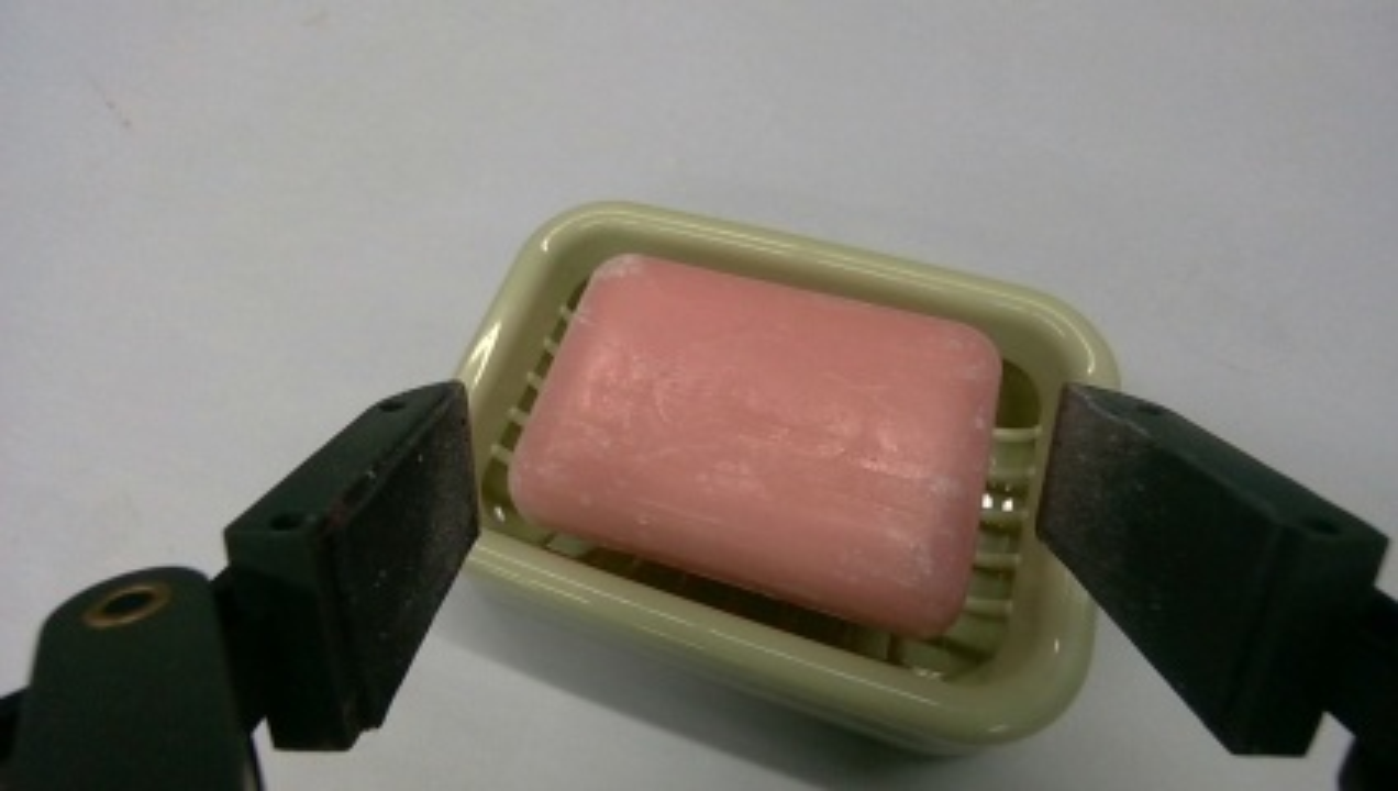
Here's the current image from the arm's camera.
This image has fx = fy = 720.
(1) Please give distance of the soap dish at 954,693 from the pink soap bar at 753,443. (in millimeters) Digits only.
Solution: 49
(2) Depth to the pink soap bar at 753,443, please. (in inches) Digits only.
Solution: 4.6
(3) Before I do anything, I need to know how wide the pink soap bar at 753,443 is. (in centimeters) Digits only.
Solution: 5.2
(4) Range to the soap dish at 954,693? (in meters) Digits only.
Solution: 0.109
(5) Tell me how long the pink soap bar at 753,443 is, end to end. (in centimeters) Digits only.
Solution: 7.4
